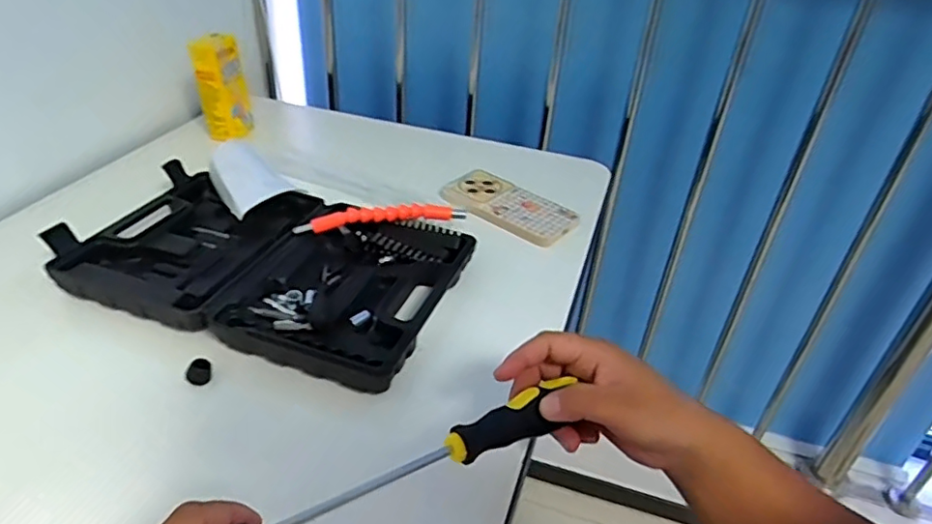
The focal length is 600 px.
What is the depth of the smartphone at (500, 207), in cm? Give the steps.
Opposite edges: (452, 180), (568, 233)
Actual size parallel to the image plane ≈ 14.6 cm
Size in the image = √((568 - 452)² + (233 - 180)²) = 128 px
Depth = focal length × actual size / size in the image = 600 × 14.6 / 128 = 68.4 cm
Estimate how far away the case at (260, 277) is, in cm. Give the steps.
Opposite edges: (49, 227), (422, 329)
Actual size parallel to the image plane ≈ 36.5 cm
Size in the image = √((422 - 49)² + (329 - 227)²) = 387 px
Depth = focal length × actual size / size in the image = 600 × 36.5 / 387 = 56.6 cm
